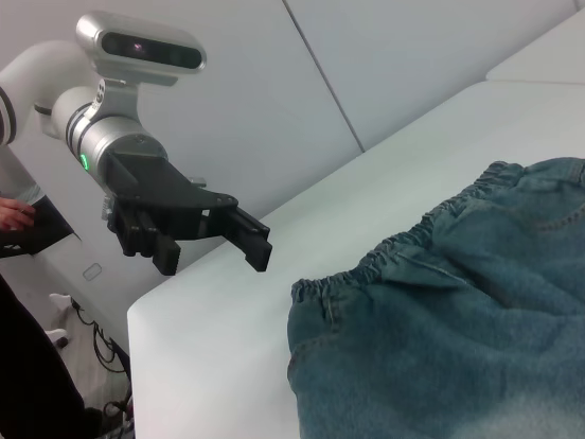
Question: Find the distance between the point at <564, 51> and the camera. A rough figure will do. Reply in plain English.
Answer: The depth of the point at <564, 51> is 83 cm.

Question: Is the point at <415, 119> farther from the camera than the point at <503, 102>, or is it the other way around? Reply in plain English.
Answer: Out of the point at <415, 119> and the point at <503, 102>, the one further from the camera is the point at <415, 119>.

Question: Depth of the point at <108, 391> from the viewer? A rough figure will do. Reply in plain English.
Answer: The distance from the camera to the point at <108, 391> is 215 cm.

Question: Can you tell if the point at <218, 383> is closer to the camera than the point at <490, 393>? (Y/N)
Answer: N.

